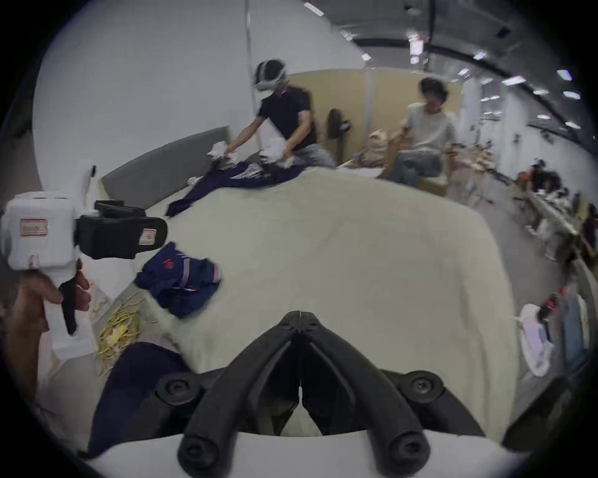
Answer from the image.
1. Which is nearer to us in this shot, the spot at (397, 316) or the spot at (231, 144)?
Pretty sure it's the spot at (397, 316).
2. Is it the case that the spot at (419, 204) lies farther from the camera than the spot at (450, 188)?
No
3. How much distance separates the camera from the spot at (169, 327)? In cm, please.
Roughly 33.9 cm.
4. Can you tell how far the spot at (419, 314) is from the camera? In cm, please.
Its depth is about 33.1 cm.
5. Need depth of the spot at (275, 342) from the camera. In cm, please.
7.6 cm from the camera.
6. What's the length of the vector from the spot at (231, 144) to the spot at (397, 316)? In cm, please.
They're about 143.9 cm apart.
